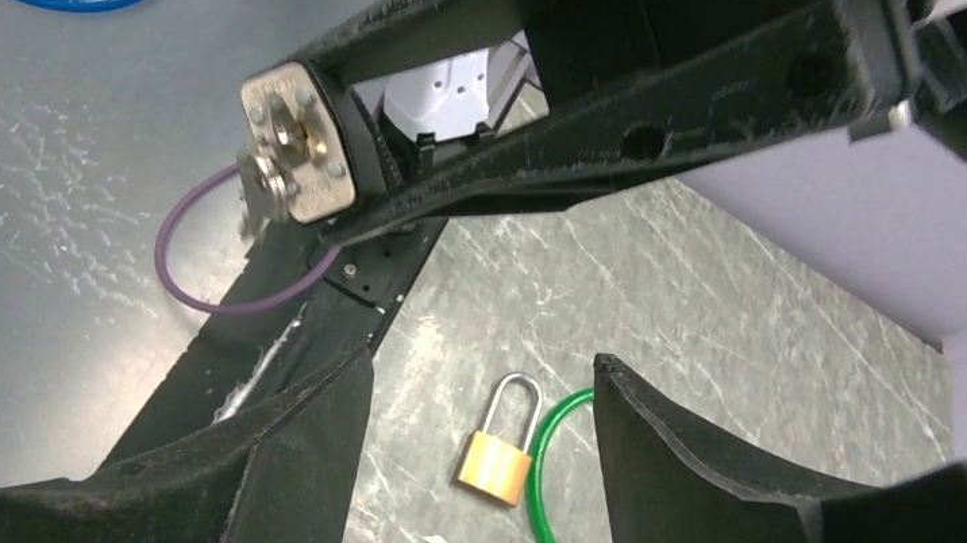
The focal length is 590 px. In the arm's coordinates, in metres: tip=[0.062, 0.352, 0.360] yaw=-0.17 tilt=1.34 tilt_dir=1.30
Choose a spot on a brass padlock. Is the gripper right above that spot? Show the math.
Brass padlock: at (496, 463)
Spot straight below the gripper: (317, 501)
Gap right in the image ≈ 0.137 m
Gap up in the image ≈ 0.035 m
Image right, in the arm's axes = (cos(yaw), sin(yaw)) = (cos(-0.17), sin(-0.17)) = (0.986, -0.169)
Image up, in the arm's axes = (-sin(yaw), cos(yaw)) = (0.169, 0.986)
Move = gap right × image right + gap up × image up = 0.137 × (0.986, -0.169) + 0.035 × (0.169, 0.986) = (0.141, 0.011) m
Target = tip + move = (0.062, 0.352) + (0.141, 0.011) = (0.203, 0.363) m
Distance to move = √(0.141² + 0.011²) = 0.141 m
Lined up (within 0.02 m)? 0.141 ≥ 0.02, so no
